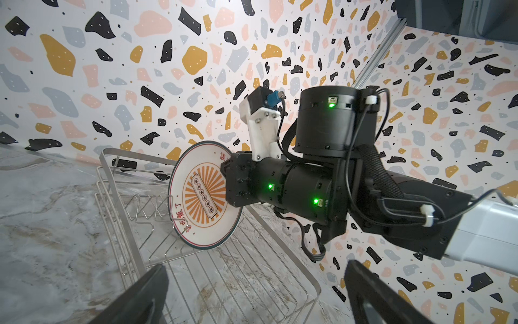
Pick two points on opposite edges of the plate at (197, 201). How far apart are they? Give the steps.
Actual size: about 18.2 cm
Opposite edges: (193, 145), (213, 247)
Size in pixels = sqrt((213 - 193)^2 + (247 - 145)^2) = 104 px
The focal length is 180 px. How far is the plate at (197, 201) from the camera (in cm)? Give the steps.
Depth = focal length * actual size / size in pixels = 180 * 18.2 / 104 = 31.5 cm
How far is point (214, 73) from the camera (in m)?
0.502
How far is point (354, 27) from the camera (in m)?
0.675
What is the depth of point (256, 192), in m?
0.240
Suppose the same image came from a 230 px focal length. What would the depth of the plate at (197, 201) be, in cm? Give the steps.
Depth = focal length * actual size / size in pixels = 230 * 18.2 / 104 = 40.2 cm
